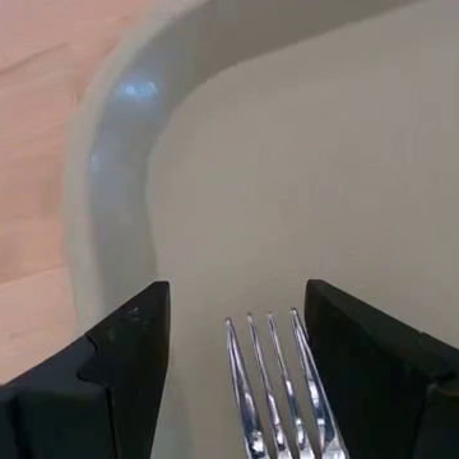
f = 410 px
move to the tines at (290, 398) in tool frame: 1.5 cm to the right, then 2.8 cm down, then 0.3 cm back.
